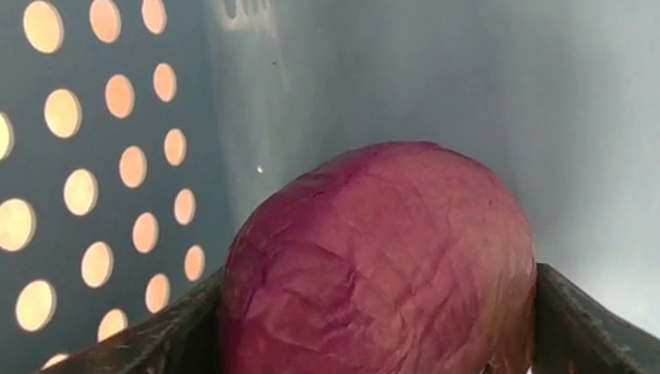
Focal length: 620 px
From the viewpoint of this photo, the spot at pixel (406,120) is 152 millimetres away.
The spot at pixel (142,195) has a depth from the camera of 137 millimetres.
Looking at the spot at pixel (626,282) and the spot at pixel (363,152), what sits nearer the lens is the spot at pixel (363,152).
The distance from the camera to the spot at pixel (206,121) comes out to 158 millimetres.
